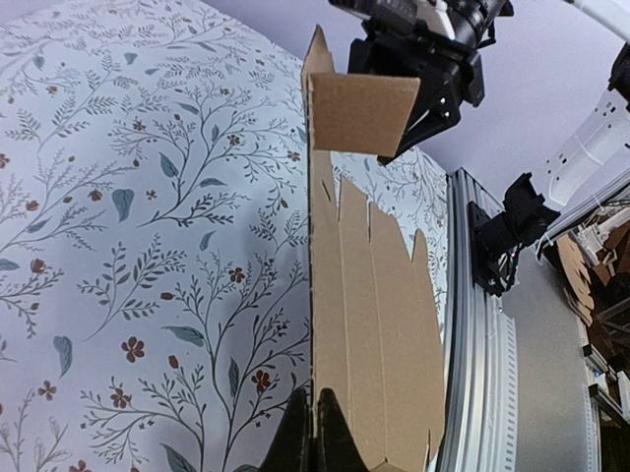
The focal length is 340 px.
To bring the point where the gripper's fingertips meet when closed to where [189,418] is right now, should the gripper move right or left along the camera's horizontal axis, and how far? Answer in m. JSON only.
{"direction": "left", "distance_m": 0.082}

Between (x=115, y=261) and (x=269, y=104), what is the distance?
0.972 feet

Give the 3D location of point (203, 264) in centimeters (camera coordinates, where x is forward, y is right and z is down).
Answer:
(26.0, -8.8, 2.7)

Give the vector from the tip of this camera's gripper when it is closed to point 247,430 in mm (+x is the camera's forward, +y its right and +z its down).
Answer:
(112, -46, 88)

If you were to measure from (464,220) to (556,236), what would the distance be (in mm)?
354

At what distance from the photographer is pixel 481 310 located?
0.433 meters

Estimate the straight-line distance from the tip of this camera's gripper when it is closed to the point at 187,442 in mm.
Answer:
149

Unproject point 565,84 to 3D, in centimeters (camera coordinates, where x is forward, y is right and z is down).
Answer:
(48.7, 49.9, -28.8)

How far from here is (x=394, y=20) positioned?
16.1cm

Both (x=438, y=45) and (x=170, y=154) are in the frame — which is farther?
(x=170, y=154)

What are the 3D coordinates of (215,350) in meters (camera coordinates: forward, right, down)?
(0.227, -0.071, 0.088)

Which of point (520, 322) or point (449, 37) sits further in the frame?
point (520, 322)

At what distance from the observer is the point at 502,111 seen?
57.1cm

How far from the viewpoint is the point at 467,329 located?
0.392 m

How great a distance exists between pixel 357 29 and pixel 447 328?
0.523 meters

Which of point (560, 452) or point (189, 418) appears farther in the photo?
point (560, 452)

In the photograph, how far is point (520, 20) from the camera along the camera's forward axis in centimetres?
44.1

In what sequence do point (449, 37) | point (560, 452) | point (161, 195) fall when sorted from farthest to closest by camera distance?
point (560, 452) → point (161, 195) → point (449, 37)

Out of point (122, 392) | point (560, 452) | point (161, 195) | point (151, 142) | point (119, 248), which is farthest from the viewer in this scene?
point (560, 452)

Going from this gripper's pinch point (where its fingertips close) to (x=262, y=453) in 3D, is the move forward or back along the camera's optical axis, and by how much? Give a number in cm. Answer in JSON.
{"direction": "back", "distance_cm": 2.8}

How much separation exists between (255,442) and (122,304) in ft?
0.617

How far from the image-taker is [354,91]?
0.113 meters

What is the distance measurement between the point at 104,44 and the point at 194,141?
0.208 metres

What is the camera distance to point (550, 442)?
361 millimetres

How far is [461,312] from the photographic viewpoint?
40.7 centimetres

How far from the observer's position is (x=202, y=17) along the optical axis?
19.06 inches

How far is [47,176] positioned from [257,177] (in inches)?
8.14
